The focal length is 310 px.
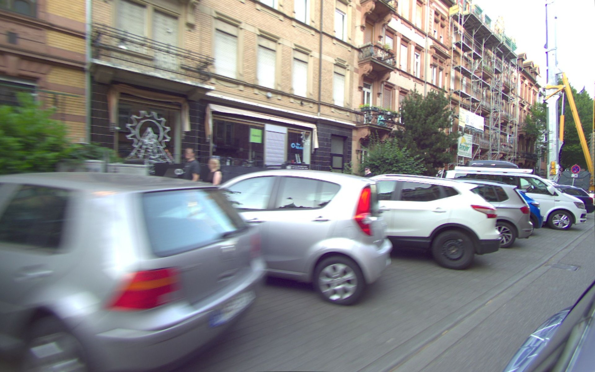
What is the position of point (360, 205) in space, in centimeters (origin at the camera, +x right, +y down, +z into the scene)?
(82, 27, 376)

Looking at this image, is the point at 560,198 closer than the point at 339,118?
Yes

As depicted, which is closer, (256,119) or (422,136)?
(256,119)

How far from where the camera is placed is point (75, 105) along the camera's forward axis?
9.51 m

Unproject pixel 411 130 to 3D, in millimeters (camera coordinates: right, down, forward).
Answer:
(6172, -2633, 16167)

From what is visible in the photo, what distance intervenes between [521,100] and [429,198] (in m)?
45.5

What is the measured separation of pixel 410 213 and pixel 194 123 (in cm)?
897

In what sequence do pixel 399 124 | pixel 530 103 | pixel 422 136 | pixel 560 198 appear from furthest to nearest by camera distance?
pixel 530 103 → pixel 399 124 → pixel 422 136 → pixel 560 198

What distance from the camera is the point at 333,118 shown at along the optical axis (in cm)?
1660

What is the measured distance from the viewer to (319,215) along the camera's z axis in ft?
12.6

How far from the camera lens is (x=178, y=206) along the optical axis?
99.8 inches

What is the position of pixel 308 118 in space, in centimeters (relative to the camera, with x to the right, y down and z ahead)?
(79, -320, 1596)

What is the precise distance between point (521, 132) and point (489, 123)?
38.3 ft

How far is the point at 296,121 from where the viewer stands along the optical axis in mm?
15218

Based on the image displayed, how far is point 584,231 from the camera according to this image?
10.3m

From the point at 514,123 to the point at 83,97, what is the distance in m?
44.5

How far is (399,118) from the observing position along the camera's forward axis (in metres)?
21.5

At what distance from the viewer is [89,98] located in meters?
9.68

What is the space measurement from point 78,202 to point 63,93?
950 cm

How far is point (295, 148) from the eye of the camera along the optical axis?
18375 millimetres

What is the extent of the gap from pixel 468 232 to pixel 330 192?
3.07 m

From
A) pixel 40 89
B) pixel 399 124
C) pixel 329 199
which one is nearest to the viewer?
pixel 329 199

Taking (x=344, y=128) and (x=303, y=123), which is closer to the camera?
(x=303, y=123)
